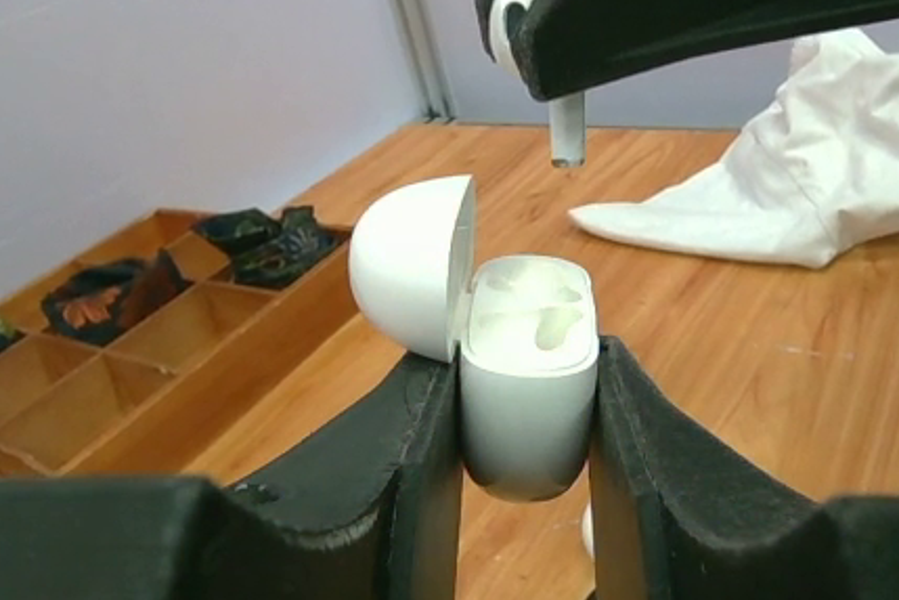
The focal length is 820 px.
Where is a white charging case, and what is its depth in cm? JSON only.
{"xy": [522, 324], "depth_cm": 12.2}
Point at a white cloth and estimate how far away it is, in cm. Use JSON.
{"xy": [876, 141], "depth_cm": 53.8}
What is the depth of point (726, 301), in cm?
51.1
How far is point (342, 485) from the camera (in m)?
0.076
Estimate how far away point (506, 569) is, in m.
0.367
